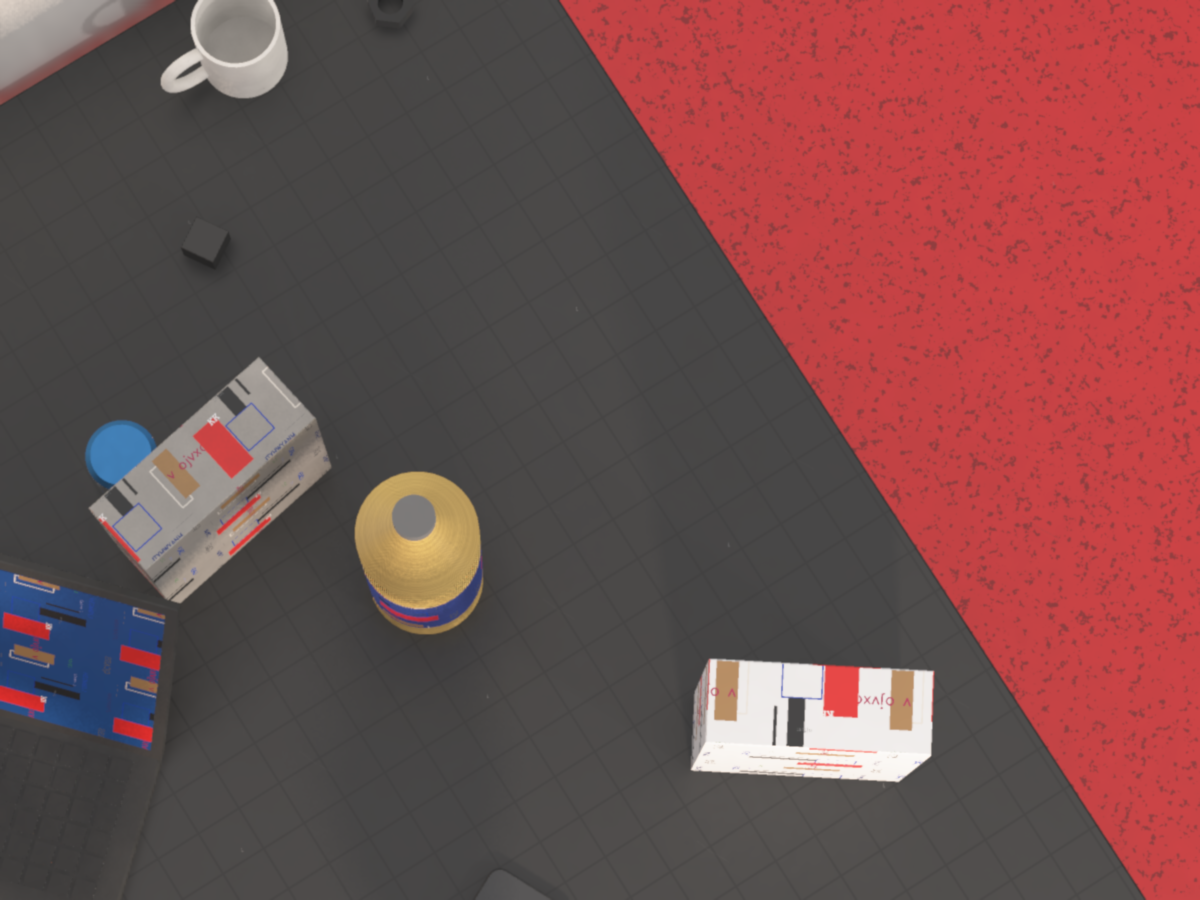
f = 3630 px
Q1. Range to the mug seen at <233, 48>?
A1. About 2.86m from the camera.

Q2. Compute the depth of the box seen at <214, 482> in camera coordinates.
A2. Roughly 2.59m.

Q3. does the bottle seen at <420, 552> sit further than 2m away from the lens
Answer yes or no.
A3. Yes

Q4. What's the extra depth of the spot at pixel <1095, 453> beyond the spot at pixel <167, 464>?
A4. About 1.15m further away.

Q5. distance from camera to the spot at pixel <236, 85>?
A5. Its depth is about 2.82m.

